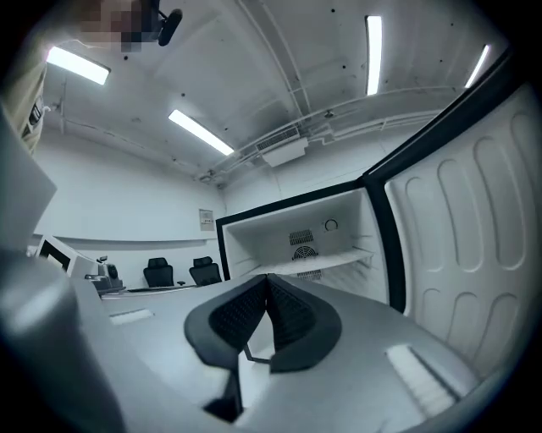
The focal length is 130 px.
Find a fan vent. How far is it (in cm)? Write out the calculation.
Position in the image: (301, 237)
Edge pixels: (290, 239), (312, 235)
Size in the image = √((312 − 290)² + (239 − 235)²) = 22 px
Physical size ≈ 8.8 cm
Depth = focal length × physical size / size in the image = 130 × 8.8 / 22 = 52.0 cm
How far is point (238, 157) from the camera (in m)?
2.906
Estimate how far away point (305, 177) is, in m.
2.801
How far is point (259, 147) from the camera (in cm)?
241.9
